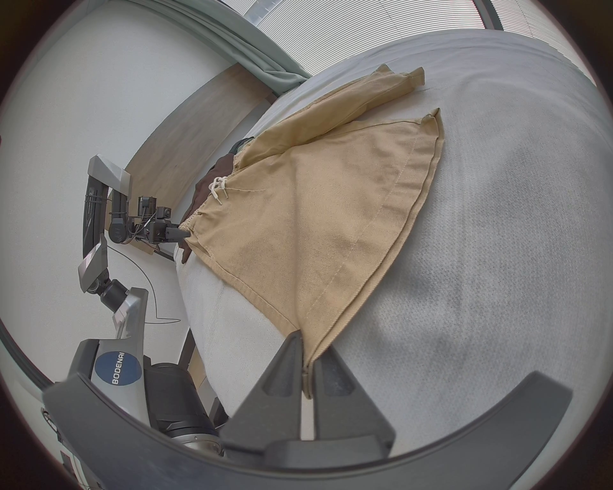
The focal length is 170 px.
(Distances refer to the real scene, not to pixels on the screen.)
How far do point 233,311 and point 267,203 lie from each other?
0.145 m

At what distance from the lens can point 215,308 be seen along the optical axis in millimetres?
215

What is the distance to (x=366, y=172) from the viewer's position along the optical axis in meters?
0.132

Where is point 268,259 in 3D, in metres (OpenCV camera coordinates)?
(-0.038, 0.014, 0.169)

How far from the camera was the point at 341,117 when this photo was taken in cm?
18.9

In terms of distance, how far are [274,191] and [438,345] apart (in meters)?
0.232

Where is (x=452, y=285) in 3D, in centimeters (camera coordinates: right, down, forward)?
(7.7, 2.1, 6.8)

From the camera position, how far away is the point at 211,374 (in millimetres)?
163

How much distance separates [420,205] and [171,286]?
1.257m

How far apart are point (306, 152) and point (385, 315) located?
0.215 m

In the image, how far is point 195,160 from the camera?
0.822 m

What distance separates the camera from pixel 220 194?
32.8cm

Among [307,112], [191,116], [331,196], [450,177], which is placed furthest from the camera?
[191,116]

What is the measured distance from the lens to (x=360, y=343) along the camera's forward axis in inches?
3.40

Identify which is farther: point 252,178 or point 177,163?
point 177,163

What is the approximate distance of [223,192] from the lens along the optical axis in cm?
32.3

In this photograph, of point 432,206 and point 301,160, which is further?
point 301,160

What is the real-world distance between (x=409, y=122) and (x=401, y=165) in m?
0.068

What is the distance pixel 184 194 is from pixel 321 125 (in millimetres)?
958

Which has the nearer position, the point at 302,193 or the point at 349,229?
the point at 349,229

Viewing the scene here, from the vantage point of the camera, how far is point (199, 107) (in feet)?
2.485

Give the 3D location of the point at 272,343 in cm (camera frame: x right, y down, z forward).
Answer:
(-2.8, 8.3, 12.8)

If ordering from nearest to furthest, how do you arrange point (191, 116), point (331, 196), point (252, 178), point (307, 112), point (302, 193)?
point (331, 196)
point (302, 193)
point (307, 112)
point (252, 178)
point (191, 116)
